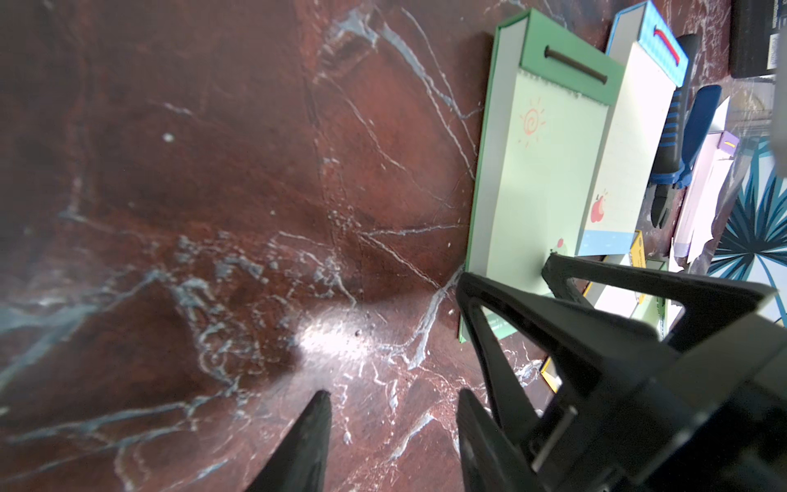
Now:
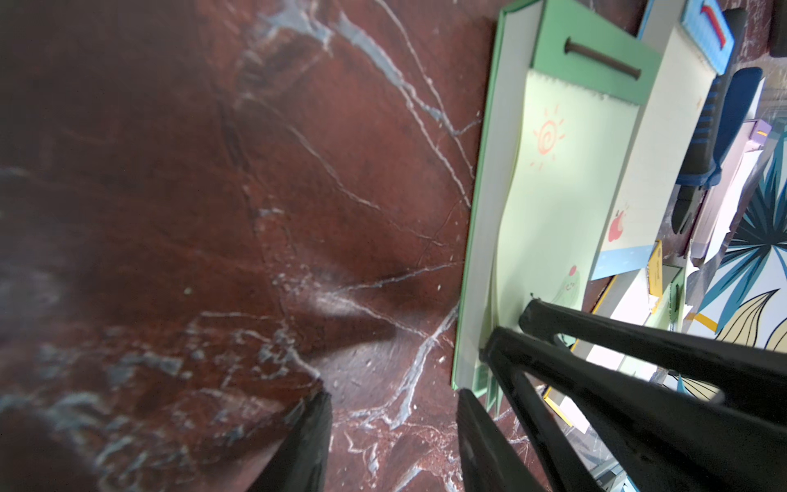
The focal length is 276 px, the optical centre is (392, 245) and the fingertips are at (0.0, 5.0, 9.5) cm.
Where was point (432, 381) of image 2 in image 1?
[443, 331]
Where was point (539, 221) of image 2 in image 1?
[529, 192]
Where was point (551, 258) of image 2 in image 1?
[540, 228]
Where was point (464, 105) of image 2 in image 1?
[469, 96]
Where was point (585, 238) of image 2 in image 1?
[569, 214]
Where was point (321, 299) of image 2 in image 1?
[361, 237]
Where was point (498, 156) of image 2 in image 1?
[495, 134]
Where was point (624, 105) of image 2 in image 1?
[595, 104]
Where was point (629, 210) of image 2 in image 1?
[608, 196]
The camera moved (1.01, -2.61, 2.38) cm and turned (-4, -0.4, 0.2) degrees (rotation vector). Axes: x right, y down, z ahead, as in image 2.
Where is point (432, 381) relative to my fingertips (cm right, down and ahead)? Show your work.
In image 1: (443, 331)
Lens distortion: small
Corrected for the turn = (443, 331) rotated by (4, 0.4, -0.2) degrees = (444, 310)
Parallax in y = 310 - 381 = -71 px
Pixels from centre = 310 - 245 = 65 px
Depth = (focal length * move down - pixels from centre * move ahead) / parallax = (276 * (-2.61) - 65 * 2.38) / (-71) = (-720.36 - 154.7) / (-71) = -875.06 / (-71) = 12.3 cm
Right of the camera ~ 1.8 cm
Down from the camera ~ 5.7 cm
Offset = (right, down, depth) - fingertips = (1.8, 5.7, 12.3) - (0.0, 5.0, 9.5) = (1.8, 0.7, 2.8) cm
Between the fingers? no
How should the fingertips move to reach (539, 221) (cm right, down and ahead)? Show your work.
In image 1: (529, 192)
Lens distortion: small
Corrected for the turn = (529, 192) rotated by (4, 0.4, -0.2) degrees = (533, 171)
Parallax in y = 171 - 221 = -50 px
Pixels from centre = 171 - 245 = -74 px
Depth = (focal length * move down - pixels from centre * move ahead) / parallax = (276 * (-2.61) - (-74) * 2.38) / (-50) = (-720.36 - (-176.12)) / (-50) = -544.24 / (-50) = 10.9 cm
Right of the camera = (x - centre x) * depth / focal length = (539 - 392) * 10.9 / 276 = 5.8 cm
Down from the camera = (y - centre y) * depth / focal length = (221 - 245) * 10.9 / 276 = -0.9 cm
Offset = (right, down, depth) - fingertips = (5.8, -0.9, 10.9) - (0.0, 5.0, 9.5) = (5.8, -5.9, 1.4) cm
Between the fingers? no
